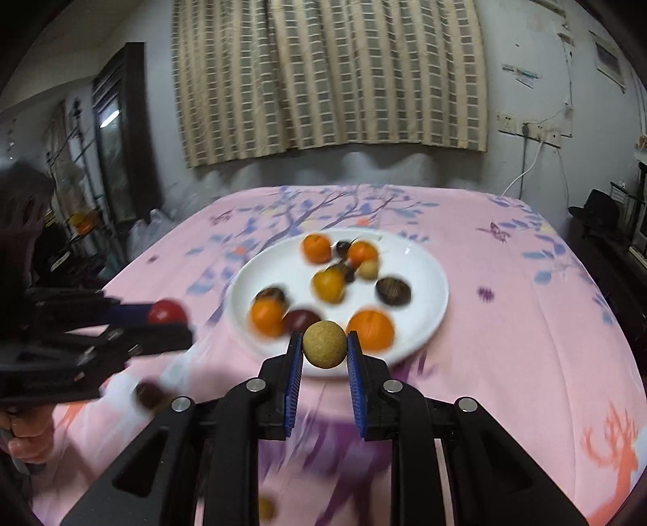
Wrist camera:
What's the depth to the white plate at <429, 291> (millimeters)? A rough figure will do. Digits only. 266
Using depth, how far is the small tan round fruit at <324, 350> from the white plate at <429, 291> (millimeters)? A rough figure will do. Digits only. 194
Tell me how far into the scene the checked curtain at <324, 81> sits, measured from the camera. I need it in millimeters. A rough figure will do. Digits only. 721
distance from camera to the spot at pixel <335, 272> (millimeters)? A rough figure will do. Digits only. 284
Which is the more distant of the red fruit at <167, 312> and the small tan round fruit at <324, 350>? red fruit
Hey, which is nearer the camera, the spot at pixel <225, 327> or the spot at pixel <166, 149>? spot at pixel <225, 327>
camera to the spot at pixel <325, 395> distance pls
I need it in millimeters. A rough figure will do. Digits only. 199
